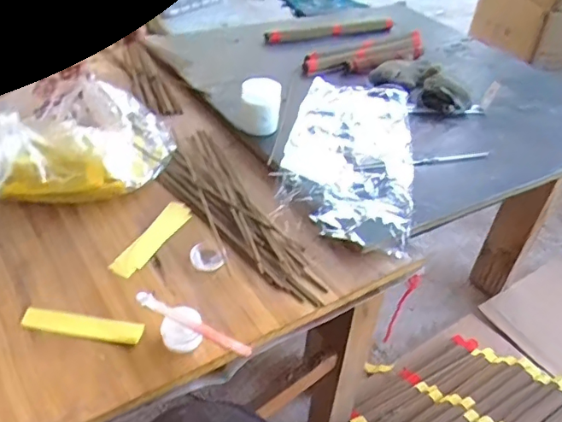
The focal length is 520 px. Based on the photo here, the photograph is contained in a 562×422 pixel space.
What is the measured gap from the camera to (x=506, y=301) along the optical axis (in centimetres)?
106.2

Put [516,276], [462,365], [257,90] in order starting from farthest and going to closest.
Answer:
[516,276]
[462,365]
[257,90]

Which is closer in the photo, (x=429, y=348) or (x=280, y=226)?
(x=280, y=226)

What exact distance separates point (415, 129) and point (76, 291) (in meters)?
0.557

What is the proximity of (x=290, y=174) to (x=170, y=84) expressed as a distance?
356mm

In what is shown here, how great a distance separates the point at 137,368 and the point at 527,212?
0.824 m

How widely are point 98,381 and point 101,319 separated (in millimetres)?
67

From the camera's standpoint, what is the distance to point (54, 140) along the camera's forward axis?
57.6cm

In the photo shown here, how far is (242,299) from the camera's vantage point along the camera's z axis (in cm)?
52.6

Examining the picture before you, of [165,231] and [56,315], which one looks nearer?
[56,315]

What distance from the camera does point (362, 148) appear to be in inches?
28.54

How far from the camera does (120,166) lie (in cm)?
61.8

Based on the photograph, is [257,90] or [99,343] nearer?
[99,343]

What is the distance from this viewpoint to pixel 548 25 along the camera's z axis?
5.977ft

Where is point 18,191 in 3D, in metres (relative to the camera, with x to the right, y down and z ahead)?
(-0.303, -0.022, 0.594)

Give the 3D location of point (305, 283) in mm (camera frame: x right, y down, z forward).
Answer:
(26, 77, 551)

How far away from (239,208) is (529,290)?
2.502 ft

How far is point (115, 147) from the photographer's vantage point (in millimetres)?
618

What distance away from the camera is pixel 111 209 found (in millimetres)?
622

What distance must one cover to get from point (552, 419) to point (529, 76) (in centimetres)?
64.1

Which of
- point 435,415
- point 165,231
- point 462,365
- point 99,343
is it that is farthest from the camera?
point 462,365

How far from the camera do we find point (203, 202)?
63.2cm

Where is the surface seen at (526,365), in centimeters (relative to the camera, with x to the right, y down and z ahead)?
(41.9, 26.3, 88.0)
